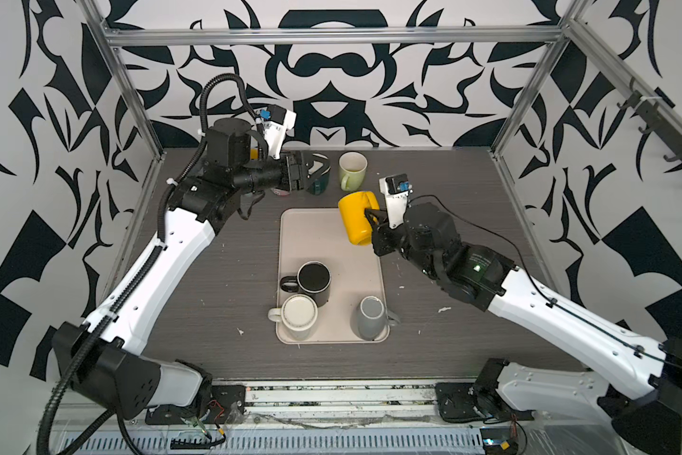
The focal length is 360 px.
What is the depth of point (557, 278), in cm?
98.0
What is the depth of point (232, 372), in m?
0.802
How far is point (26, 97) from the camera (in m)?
0.717
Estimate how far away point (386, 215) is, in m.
0.639
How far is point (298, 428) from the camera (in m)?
0.728
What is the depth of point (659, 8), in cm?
70.4
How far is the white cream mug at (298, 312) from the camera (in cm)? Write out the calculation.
Actual size ≈ 9.0 cm
Opposite edges: (285, 328), (311, 296)
Apparent size = √((311 − 285)² + (328 − 296)²) = 41 px
Distance from the camera = focal length × actual size ÷ apparent size = 360 × 9.0 ÷ 41 = 79.0 cm
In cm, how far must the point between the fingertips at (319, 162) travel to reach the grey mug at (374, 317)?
35.9
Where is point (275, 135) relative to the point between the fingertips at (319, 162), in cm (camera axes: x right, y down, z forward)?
-7.9, -4.2, -6.3
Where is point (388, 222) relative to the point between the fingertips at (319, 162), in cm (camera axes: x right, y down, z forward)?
12.1, 11.1, -5.7
